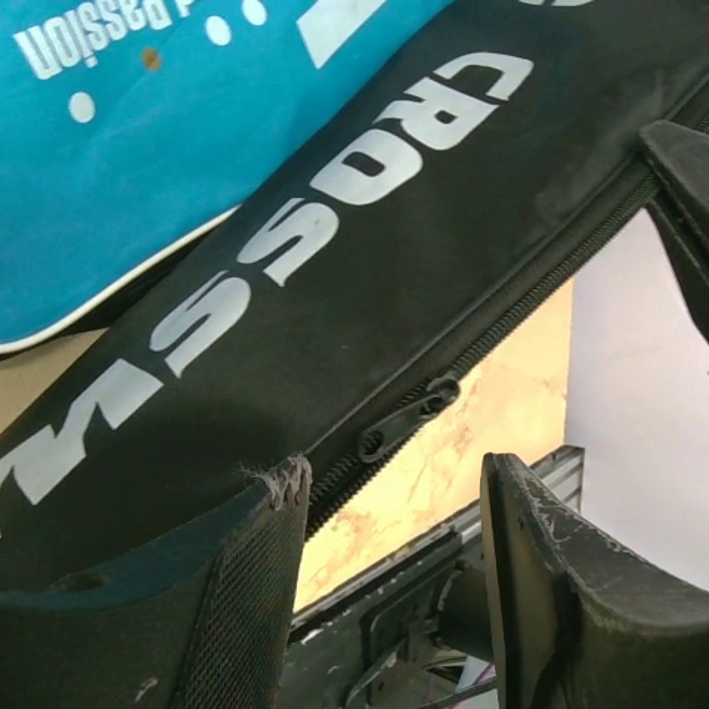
which way to nudge the arm for the black cover located at (296, 333), left or right -> Left.
Measured only along the gripper's pointing direction, how far away from the fingertips is the black cover located at (296, 333)? Use inches. -> About 1.9 inches.
